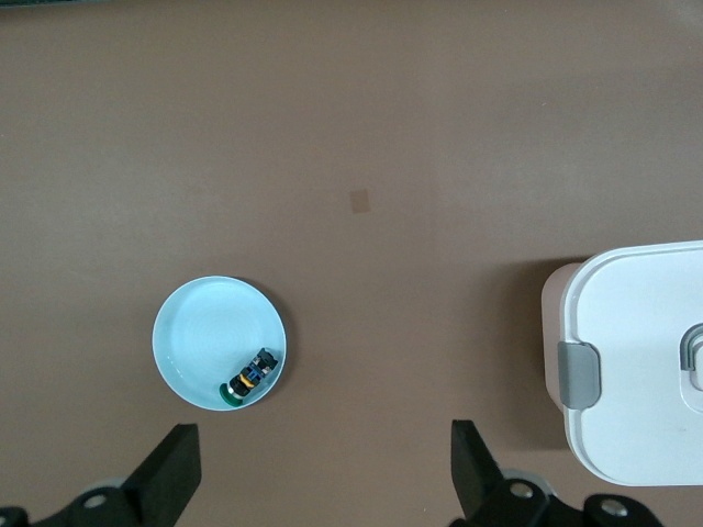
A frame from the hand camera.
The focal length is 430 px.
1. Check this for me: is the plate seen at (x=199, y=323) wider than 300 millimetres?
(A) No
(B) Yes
A
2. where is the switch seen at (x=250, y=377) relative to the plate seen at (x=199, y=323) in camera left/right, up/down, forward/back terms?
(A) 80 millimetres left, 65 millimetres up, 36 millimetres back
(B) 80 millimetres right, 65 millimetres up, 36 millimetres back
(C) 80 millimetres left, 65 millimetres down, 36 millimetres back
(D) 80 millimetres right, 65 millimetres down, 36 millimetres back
D
